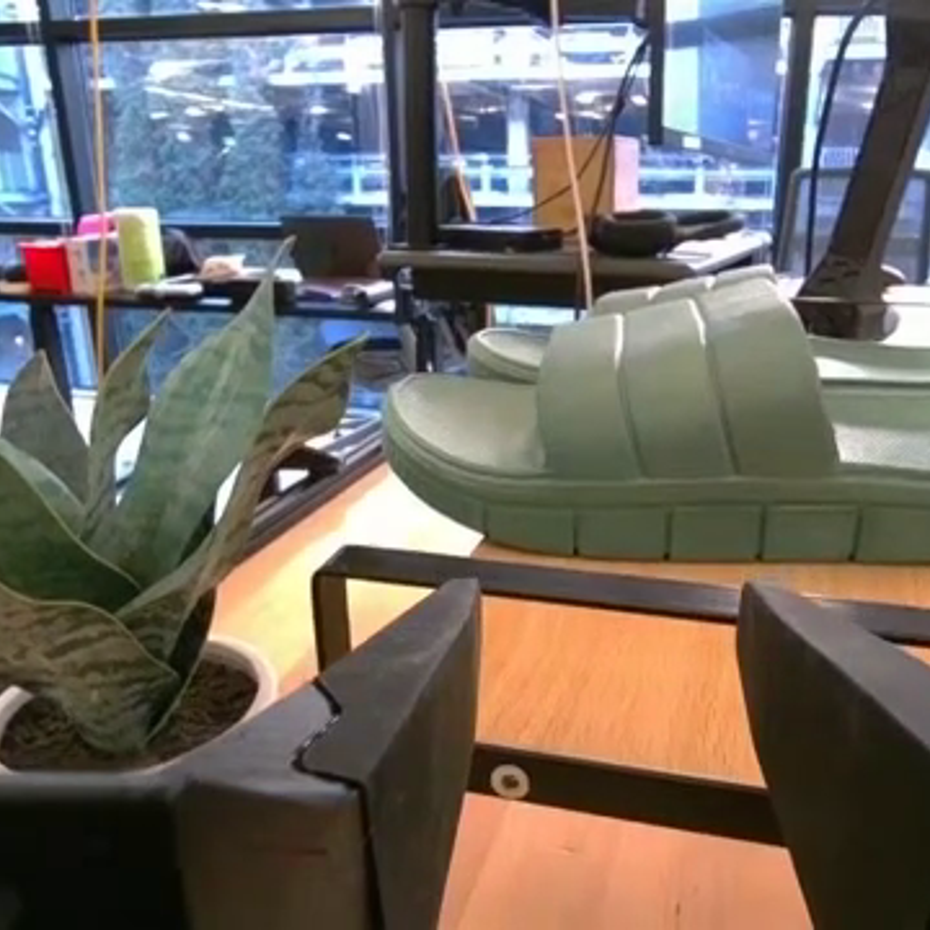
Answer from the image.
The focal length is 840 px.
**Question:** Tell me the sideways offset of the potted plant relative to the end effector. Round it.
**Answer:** Left by 15 cm

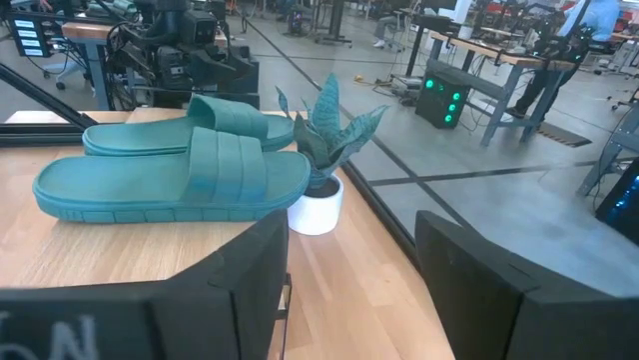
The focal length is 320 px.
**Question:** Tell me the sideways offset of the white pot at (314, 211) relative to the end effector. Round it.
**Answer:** Left by 2 cm

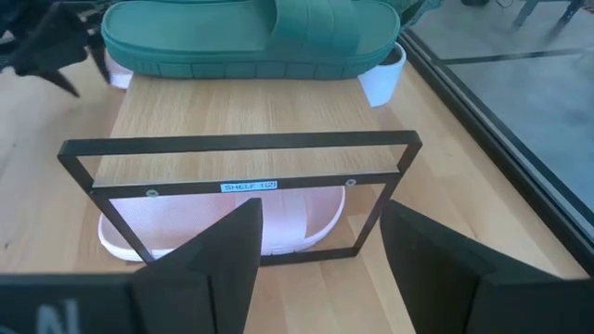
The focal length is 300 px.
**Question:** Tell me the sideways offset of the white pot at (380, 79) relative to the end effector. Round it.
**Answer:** Right by 11 cm

